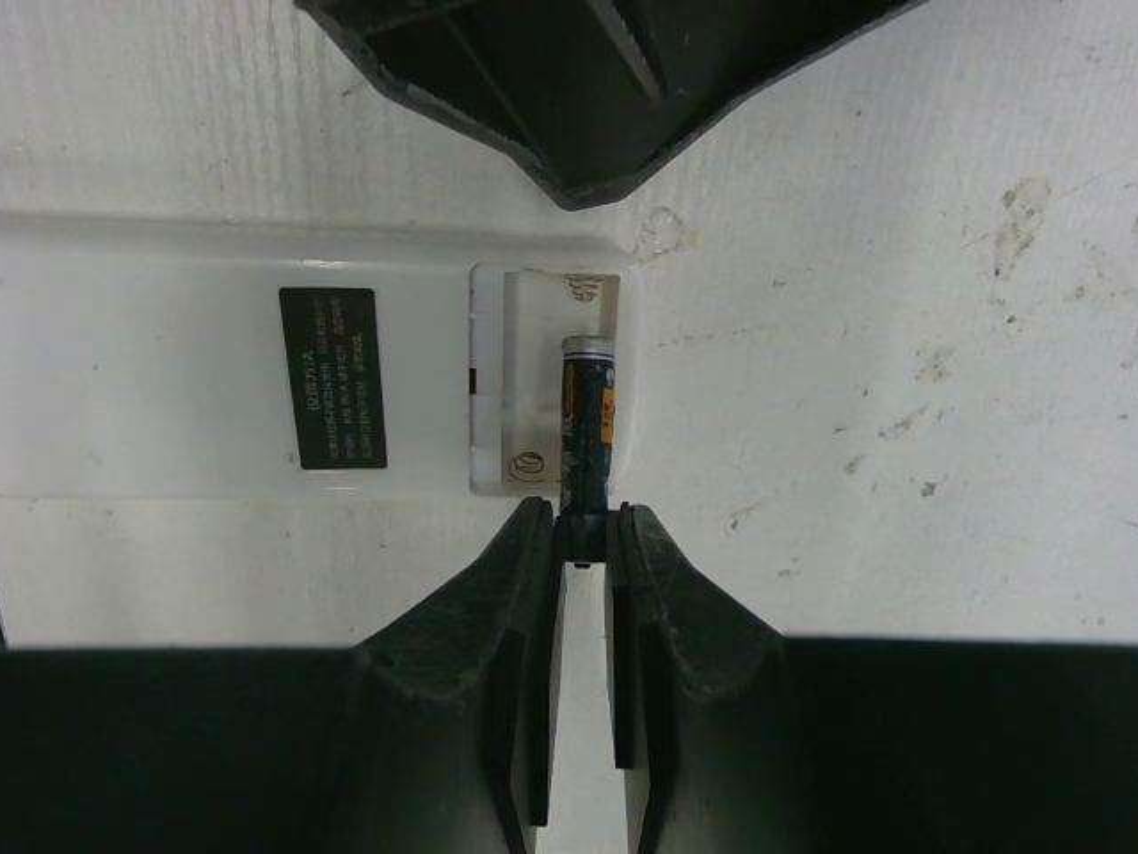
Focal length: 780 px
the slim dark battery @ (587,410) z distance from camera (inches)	5.5
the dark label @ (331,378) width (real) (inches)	0.7
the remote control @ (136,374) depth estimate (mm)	143
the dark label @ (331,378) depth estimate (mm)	146
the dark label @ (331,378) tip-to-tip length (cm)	3.6
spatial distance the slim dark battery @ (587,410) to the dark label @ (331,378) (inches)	1.9
